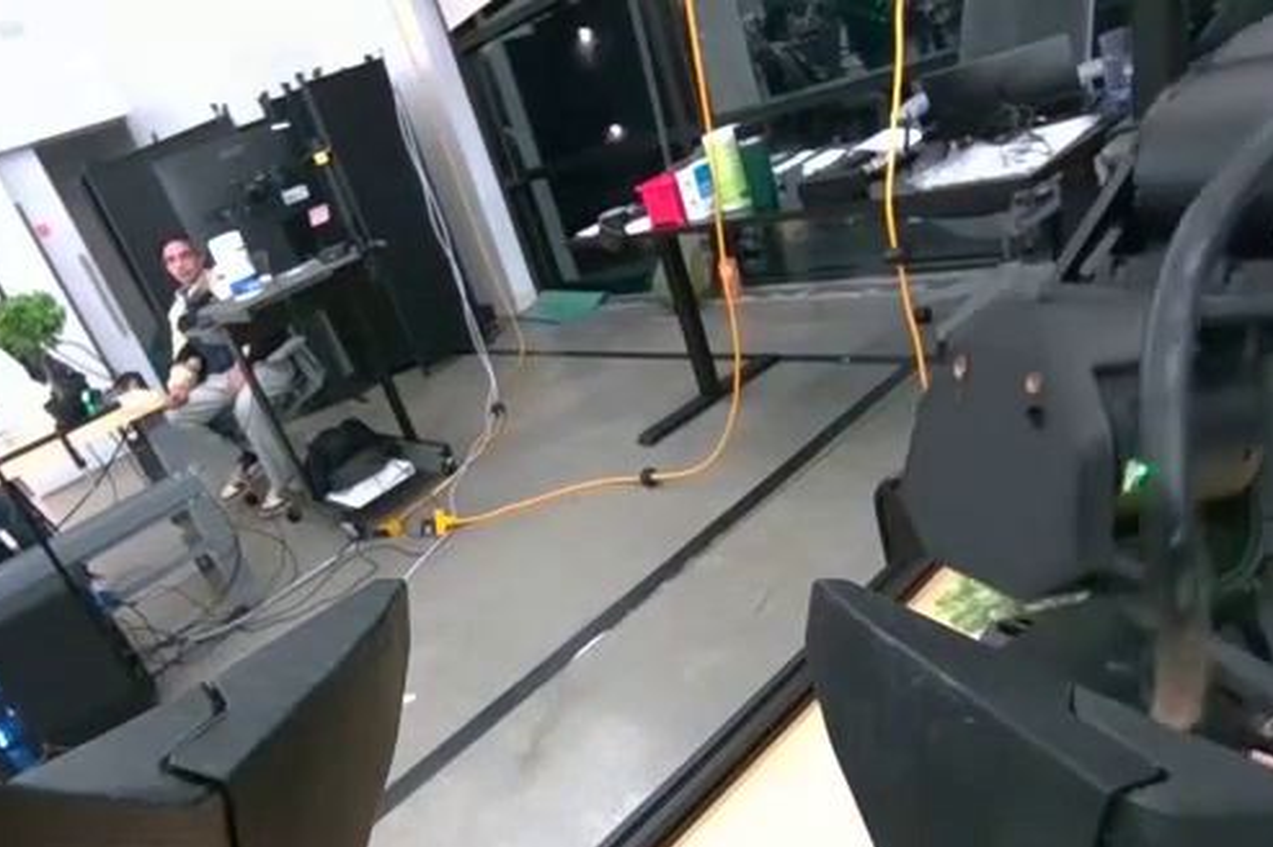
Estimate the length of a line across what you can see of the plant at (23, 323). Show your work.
Real span ≈ 21.9 cm
Edges: (3, 350), (45, 295)
Span in the image = √((45 − 3)² + (350 − 295)²) = 69 px
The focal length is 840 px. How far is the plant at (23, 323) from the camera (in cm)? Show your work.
Depth = focal length × real span / span in the image = 840 × 21.9 / 69 = 266.6 cm
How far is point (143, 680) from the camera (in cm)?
281.0
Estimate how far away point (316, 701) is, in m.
0.075
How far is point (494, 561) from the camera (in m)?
2.984
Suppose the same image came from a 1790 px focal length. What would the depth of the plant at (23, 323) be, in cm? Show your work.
Depth = focal length × real span / span in the image = 1790 × 21.9 / 69 = 568.1 cm
